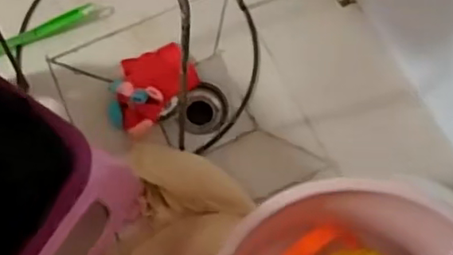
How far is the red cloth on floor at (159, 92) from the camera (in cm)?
85.0
